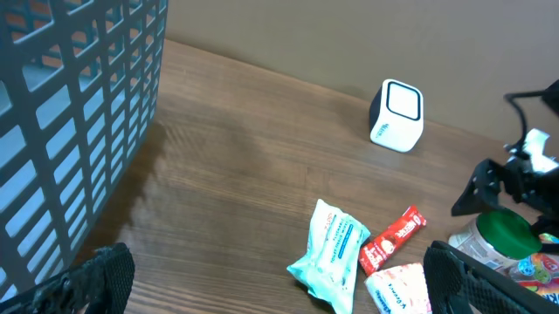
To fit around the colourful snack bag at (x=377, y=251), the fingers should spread 2.8 centimeters.
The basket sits 18.7 centimeters from the camera.
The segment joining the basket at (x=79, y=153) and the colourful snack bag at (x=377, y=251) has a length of 33.5 centimeters.
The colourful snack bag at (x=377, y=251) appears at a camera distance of 36.1 centimeters.
